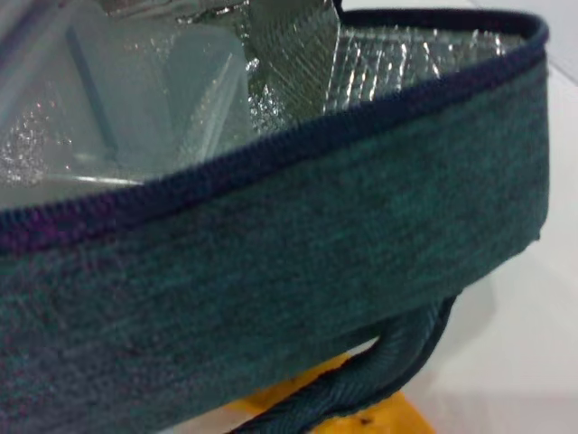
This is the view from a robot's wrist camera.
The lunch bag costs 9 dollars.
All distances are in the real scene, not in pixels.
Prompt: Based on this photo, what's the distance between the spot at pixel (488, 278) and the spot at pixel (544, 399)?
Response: ~2.3 inches

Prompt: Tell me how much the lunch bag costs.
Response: The lunch bag costs 9 dollars.

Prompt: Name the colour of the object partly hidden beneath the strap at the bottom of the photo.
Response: It is yellow-orange.

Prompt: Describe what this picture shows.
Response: A close-up of a teal fabric bag with dark navy trim, a shiny silver lining and a strap, with something translucent inside and a yellow-orange object below it on a white surface.

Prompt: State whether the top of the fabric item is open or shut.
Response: It is open.

